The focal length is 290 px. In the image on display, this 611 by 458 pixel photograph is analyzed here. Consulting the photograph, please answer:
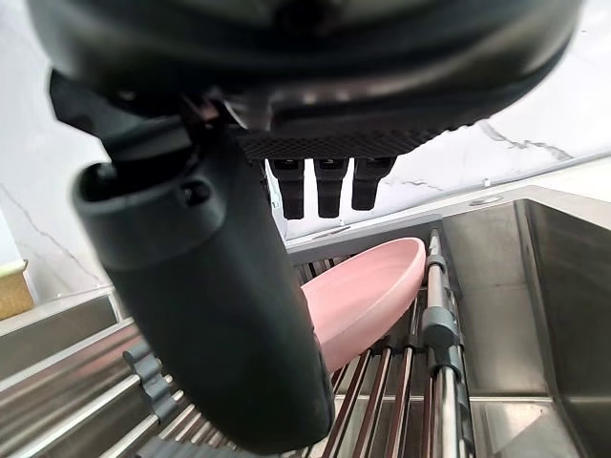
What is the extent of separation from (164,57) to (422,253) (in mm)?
179

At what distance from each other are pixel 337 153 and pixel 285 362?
0.175ft

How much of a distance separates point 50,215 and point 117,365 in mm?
801

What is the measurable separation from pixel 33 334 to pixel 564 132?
2.795ft

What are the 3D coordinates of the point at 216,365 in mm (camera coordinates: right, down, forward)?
(-20, 28, 61)

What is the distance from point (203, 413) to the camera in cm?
6.8

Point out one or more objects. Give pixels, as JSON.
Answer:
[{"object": "dish", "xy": [368, 287]}]

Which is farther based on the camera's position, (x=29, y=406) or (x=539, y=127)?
(x=539, y=127)

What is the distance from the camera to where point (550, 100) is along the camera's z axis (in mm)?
342

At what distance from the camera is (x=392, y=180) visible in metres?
0.434

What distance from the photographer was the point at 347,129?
6.1 cm

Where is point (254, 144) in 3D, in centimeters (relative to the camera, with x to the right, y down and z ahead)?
(-1.4, -2.2, 7.1)

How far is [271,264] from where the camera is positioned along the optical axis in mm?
62

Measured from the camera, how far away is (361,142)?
69mm

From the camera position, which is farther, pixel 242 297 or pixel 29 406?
pixel 29 406

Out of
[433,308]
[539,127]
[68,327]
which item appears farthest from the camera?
[68,327]

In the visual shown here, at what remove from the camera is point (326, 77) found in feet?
0.152

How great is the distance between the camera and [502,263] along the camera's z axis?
251mm
